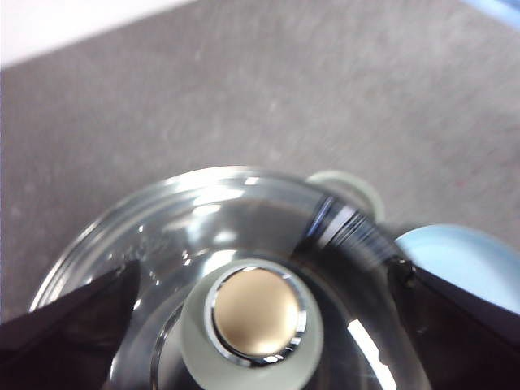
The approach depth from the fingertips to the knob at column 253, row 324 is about 2.1 cm.
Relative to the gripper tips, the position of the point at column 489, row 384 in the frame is lower.
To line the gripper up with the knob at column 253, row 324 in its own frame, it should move 0.6 cm left and 4.1 cm down.
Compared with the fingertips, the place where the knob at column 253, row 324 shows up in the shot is lower.
